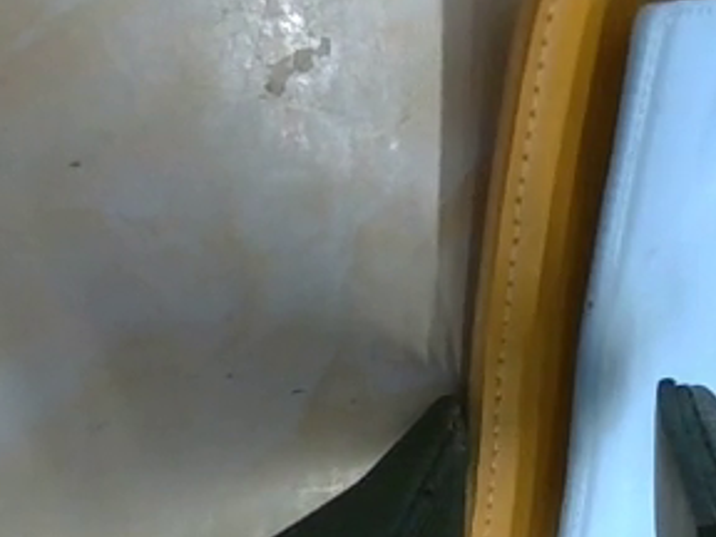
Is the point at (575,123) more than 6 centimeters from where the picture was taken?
yes

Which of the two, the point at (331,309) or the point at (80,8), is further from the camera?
point at (331,309)

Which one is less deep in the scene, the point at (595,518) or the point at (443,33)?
point at (443,33)

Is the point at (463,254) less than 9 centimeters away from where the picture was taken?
no

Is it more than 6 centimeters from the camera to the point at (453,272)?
yes

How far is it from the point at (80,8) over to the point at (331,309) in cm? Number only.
4.6

